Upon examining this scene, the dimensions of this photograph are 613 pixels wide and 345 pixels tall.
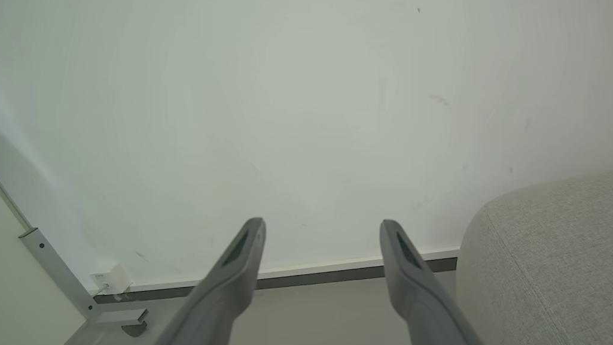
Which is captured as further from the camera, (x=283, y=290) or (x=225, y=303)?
(x=283, y=290)

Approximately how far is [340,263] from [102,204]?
701 millimetres

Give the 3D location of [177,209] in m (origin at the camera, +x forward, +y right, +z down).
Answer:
(0.805, -0.352, 0.102)

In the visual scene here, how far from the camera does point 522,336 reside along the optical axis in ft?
0.76

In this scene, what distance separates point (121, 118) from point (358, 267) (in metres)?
0.69

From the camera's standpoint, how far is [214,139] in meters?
0.70

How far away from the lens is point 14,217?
72.8 cm

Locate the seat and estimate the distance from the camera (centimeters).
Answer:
(590,269), 22.3 centimeters

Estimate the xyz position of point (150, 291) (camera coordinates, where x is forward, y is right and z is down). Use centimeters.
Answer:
(93.8, -51.7, 39.0)

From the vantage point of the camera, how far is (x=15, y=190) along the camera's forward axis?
2.930ft

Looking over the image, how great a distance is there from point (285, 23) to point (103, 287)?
0.96m

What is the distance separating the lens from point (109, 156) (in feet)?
2.57

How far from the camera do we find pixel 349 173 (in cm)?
66.8

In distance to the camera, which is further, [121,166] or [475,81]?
[121,166]

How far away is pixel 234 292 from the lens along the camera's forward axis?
0.08 metres

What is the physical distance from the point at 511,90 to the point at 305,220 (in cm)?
52.1

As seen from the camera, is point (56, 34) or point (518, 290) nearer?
point (518, 290)

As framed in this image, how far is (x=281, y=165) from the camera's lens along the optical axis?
2.275 ft
